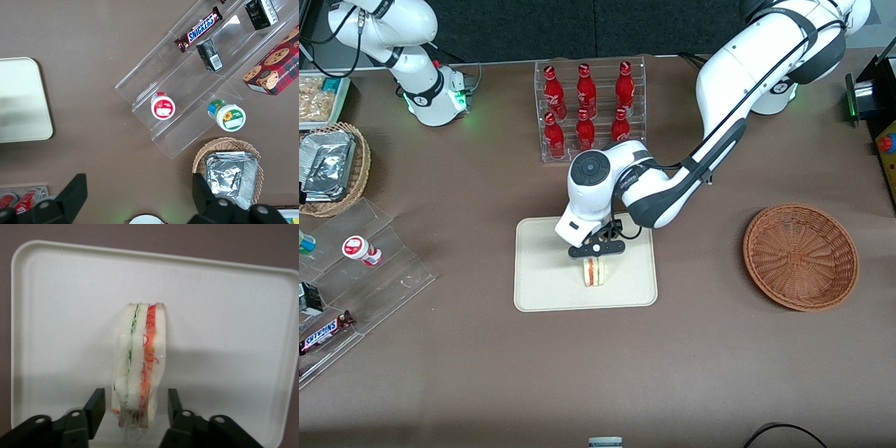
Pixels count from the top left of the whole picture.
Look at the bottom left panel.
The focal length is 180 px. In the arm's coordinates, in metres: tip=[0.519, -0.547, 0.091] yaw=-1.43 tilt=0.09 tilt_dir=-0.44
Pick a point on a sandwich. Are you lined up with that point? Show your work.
Sandwich: at (139, 363)
Spot straight below the gripper: (137, 396)
Gap right in the picture ≈ 0.003 m
Gap up in the picture ≈ 0.030 m
Picture right, in the arm's axes = (cos(yaw), sin(yaw)) = (cos(-1.43), sin(-1.43)) = (0.140, -0.990)
Picture up, in the arm's axes = (-sin(yaw), cos(yaw)) = (0.990, 0.140)
Move = gap right × picture right + gap up × picture up = 0.003 × (0.140, -0.990) + 0.030 × (0.990, 0.140) = (0.030, 0.001) m
Target = tip + move = (0.519, -0.547) + (0.030, 0.001) = (0.549, -0.546) m
Distance to move = √(0.030² + 0.001²) = 0.030 m
Lined up (within 0.02 m)? 0.030 ≥ 0.02, so no
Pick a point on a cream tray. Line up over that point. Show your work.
Cream tray: at (225, 316)
Spot straight below the gripper: (137, 396)
Gap right in the picture ≈ 0.119 m
Gap up in the picture ≈ 0.072 m
Picture right, in the arm's axes = (cos(yaw), sin(yaw)) = (cos(-1.43), sin(-1.43)) = (0.140, -0.990)
Picture up, in the arm's axes = (-sin(yaw), cos(yaw)) = (0.990, 0.140)
Move = gap right × picture right + gap up × picture up = 0.119 × (0.140, -0.990) + 0.072 × (0.990, 0.140) = (0.088, -0.108) m
Target = tip + move = (0.519, -0.547) + (0.088, -0.108) = (0.607, -0.655) m
Distance to move = √(0.088² + (-0.108)²) = 0.139 m
Lined up to begin with (within 0.02 m)? 0.139 ≥ 0.02, so no
